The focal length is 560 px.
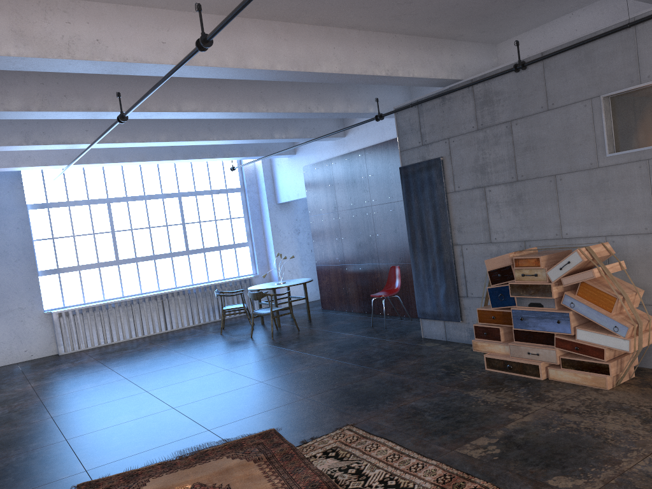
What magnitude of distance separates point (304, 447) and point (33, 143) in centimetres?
607

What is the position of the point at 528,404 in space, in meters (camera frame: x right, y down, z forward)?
(1.58, 1.31, 5.01)

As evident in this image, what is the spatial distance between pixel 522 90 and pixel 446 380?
3.32 m

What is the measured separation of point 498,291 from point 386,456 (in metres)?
2.53

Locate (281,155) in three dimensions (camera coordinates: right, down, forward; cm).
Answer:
(-150, -222, 1237)

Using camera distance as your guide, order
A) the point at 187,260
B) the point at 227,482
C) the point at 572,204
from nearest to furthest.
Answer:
the point at 227,482, the point at 572,204, the point at 187,260

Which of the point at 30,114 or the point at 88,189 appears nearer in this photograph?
the point at 30,114

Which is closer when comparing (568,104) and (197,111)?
(568,104)

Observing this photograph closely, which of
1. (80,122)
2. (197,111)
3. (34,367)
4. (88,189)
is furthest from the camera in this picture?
(88,189)

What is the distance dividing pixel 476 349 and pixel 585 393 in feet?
4.90

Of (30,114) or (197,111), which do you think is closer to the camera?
(30,114)

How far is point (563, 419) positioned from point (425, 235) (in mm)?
3720

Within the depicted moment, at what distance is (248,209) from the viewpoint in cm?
1367

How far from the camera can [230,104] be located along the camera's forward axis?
7.46 metres

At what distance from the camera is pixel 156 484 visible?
14.1ft

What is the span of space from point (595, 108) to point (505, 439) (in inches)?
134

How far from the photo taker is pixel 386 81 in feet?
22.7

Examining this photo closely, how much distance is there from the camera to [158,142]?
29.3 ft

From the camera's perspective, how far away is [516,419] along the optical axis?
15.4ft

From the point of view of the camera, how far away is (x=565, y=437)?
4236 millimetres

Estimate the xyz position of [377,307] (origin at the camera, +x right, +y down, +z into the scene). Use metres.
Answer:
(0.52, 0.98, 10.81)

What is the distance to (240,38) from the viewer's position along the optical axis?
5.58 metres

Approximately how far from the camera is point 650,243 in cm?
537
